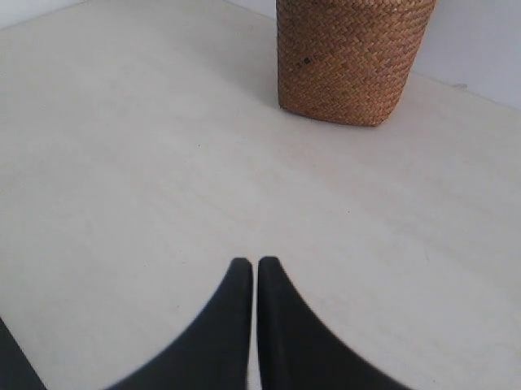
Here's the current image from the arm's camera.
(1) What forward advance puts the fingertips level with the wicker basket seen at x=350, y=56?
[1] 0.154 m
[2] 0.251 m
[3] 0.409 m
Solution: [3] 0.409 m
(2) distance left right from fingers to the wicker basket?
[1] left by 0.117 m
[2] right by 0.117 m
Solution: [2] right by 0.117 m
(3) in gripper-cam coordinates, is the wicker basket an up move or a down move?
[1] up
[2] down
Solution: [1] up
